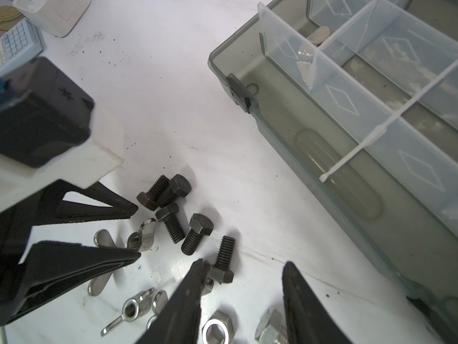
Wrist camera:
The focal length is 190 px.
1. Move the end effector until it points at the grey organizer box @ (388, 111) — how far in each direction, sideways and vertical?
right: 99 millimetres and up: 58 millimetres
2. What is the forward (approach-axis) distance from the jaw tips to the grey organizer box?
65 millimetres
